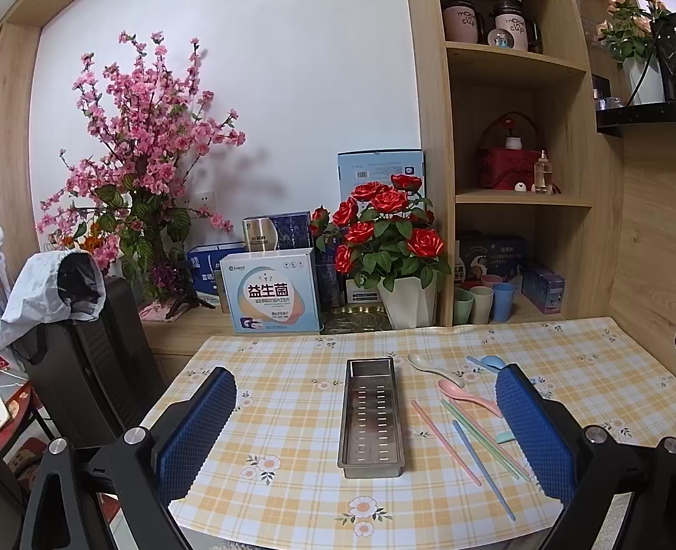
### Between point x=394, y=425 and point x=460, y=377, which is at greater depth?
Point x=460, y=377

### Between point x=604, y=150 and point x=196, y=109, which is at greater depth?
Point x=196, y=109

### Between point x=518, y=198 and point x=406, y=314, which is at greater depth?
Point x=406, y=314

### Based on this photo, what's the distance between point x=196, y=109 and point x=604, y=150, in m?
1.359 m

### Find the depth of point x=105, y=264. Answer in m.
0.720 m

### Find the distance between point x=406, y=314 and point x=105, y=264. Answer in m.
0.843 m

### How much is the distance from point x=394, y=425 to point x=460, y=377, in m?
0.206 m

